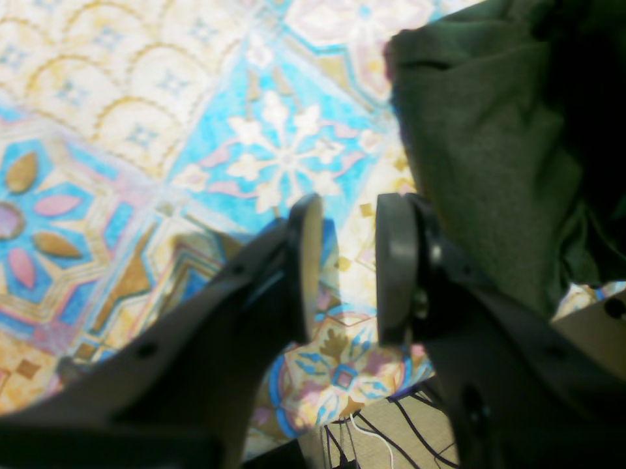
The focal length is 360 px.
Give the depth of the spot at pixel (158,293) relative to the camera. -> Around 7.2 in.
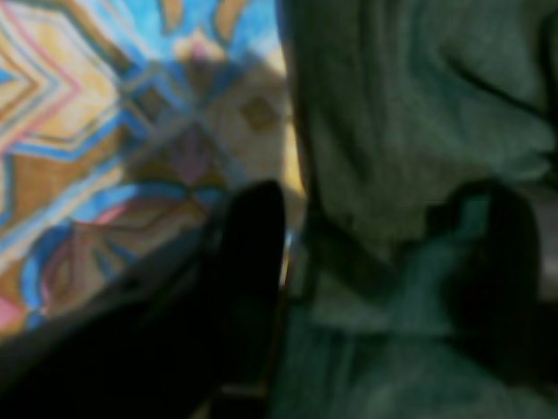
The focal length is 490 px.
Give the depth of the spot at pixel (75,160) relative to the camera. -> Around 5.7 in.
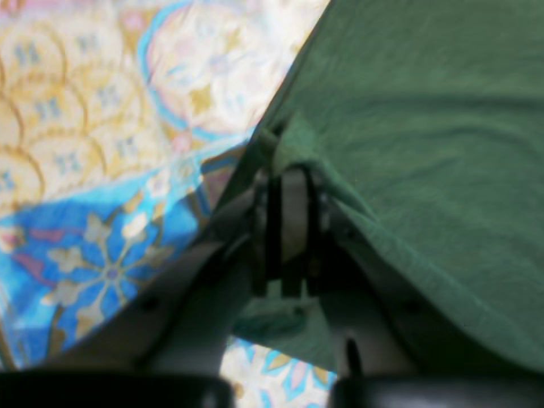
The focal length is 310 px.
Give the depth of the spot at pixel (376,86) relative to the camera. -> Around 8.5 in.
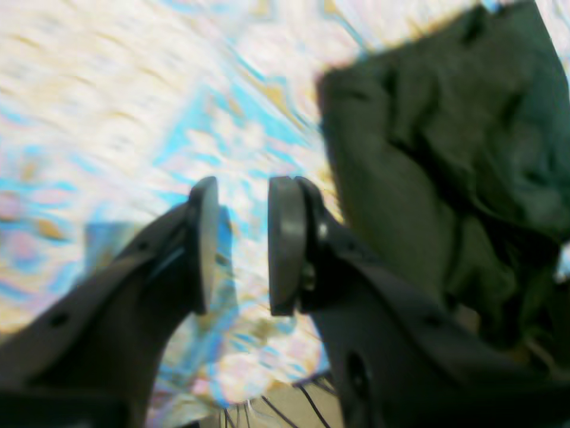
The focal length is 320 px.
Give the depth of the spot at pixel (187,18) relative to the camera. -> Around 7.1 in.
